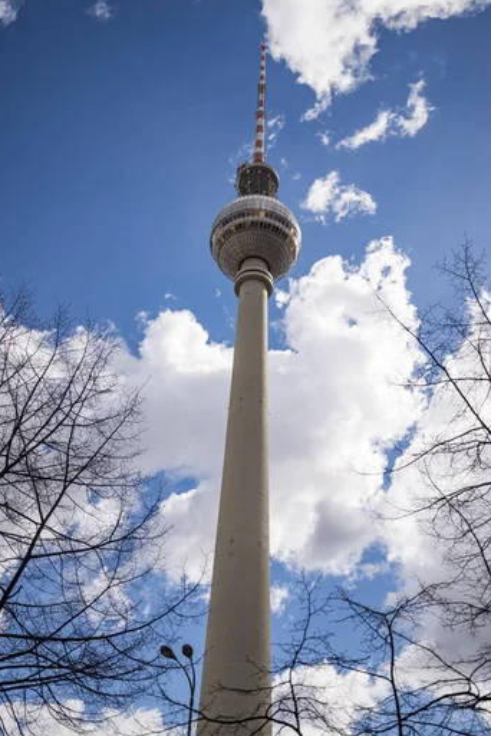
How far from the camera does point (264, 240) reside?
3979cm

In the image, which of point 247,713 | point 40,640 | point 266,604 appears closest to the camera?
point 40,640

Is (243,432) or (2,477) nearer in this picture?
(2,477)

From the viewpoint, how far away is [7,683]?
21.0ft

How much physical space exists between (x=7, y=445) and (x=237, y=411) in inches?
837

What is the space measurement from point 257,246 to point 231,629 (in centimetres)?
2579

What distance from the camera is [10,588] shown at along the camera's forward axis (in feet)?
22.9

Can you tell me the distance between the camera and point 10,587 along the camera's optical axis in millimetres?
6971

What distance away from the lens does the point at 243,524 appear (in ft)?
79.4

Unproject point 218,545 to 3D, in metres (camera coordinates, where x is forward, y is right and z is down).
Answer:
(24.37, -1.12, 7.48)

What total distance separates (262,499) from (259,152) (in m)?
31.5

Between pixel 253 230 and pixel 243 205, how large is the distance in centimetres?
239

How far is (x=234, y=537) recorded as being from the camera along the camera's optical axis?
942 inches

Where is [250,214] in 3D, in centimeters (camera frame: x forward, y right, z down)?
(4035, 35, -1072)

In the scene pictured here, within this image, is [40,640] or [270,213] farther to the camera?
[270,213]

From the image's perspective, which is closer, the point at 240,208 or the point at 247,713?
the point at 247,713

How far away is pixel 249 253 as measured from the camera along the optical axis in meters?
39.8

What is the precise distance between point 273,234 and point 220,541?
75.3ft

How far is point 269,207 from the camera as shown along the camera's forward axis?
40696mm

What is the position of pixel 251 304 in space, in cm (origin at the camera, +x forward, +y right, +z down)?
(3535, 40, -387)

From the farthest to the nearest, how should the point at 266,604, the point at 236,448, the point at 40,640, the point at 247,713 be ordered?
the point at 236,448 > the point at 266,604 > the point at 247,713 > the point at 40,640

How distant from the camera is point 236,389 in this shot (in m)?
30.0

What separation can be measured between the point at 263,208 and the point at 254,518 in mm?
23826
